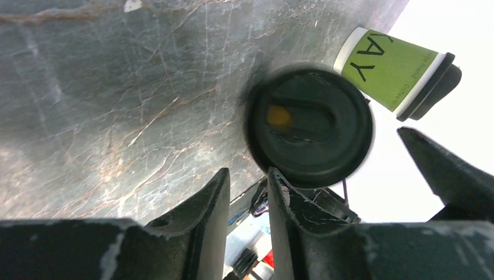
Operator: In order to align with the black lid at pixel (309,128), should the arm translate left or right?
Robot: Right.
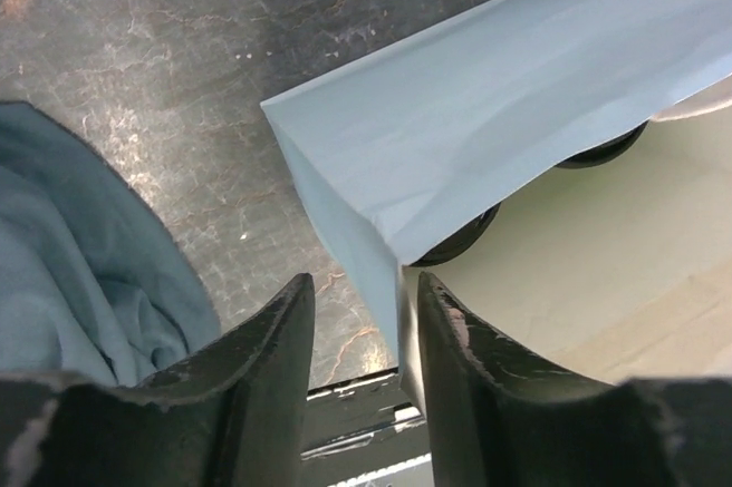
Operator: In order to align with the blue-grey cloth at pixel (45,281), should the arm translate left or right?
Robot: Left.
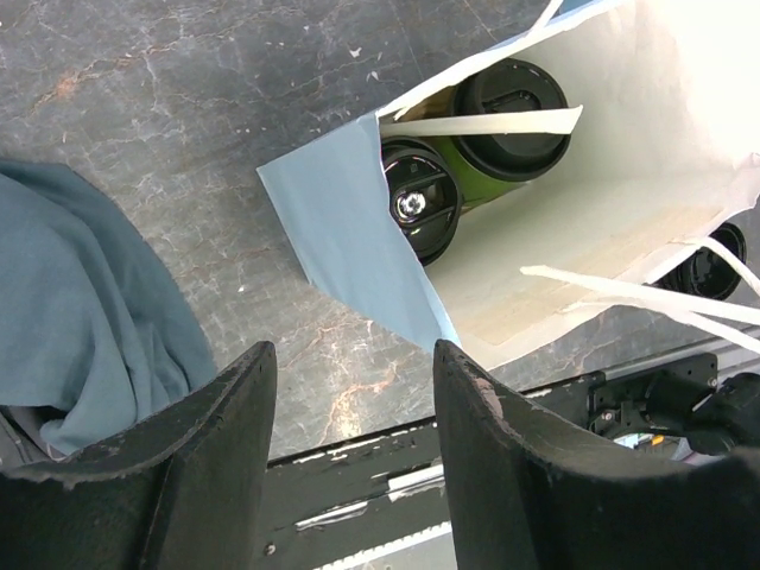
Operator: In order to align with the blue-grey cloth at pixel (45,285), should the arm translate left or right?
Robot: Left.
